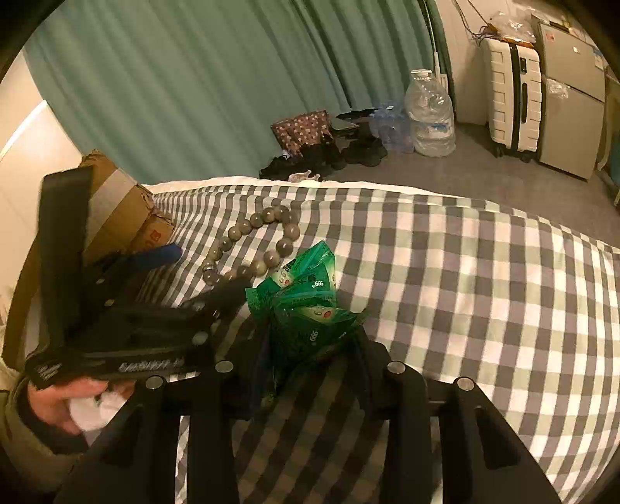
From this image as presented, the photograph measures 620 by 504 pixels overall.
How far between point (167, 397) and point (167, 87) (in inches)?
44.52

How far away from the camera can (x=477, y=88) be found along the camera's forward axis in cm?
88.7

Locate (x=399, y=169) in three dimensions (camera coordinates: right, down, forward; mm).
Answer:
(445, -452, 1070)

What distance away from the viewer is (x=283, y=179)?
1240 mm

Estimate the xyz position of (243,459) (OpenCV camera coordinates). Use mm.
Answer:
(-37, 109, 93)

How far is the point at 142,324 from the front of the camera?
101 millimetres

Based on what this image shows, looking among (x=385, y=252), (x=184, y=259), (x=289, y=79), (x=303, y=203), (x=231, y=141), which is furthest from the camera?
(x=289, y=79)

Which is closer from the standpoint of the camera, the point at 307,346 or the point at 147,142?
the point at 307,346

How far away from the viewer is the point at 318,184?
0.608 feet

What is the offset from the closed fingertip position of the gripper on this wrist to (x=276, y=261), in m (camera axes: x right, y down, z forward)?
(-0.023, -0.036, 0.027)

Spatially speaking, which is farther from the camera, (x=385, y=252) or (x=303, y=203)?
(x=303, y=203)

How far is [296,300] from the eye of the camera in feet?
0.37

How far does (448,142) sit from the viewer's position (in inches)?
37.46

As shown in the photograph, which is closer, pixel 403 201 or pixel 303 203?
pixel 403 201

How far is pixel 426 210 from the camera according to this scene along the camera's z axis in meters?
0.12

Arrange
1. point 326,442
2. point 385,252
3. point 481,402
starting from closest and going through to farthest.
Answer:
point 481,402
point 326,442
point 385,252

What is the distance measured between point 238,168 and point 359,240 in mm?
1149

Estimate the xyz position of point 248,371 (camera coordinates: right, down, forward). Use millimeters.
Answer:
(-22, 39, 76)

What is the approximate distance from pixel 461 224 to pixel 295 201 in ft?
0.39

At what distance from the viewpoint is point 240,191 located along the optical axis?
217 mm

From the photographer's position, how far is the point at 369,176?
111.9cm

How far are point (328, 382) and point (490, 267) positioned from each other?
0.10 metres

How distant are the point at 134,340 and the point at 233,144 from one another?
1.18 meters

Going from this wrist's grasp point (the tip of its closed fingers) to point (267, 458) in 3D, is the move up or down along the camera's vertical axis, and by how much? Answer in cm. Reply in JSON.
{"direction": "down", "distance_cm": 6.5}

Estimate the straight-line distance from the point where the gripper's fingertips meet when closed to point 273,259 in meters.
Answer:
0.05

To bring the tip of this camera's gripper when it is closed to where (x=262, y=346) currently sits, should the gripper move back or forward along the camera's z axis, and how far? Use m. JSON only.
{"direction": "back", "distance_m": 0.038}

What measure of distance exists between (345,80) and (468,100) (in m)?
0.89
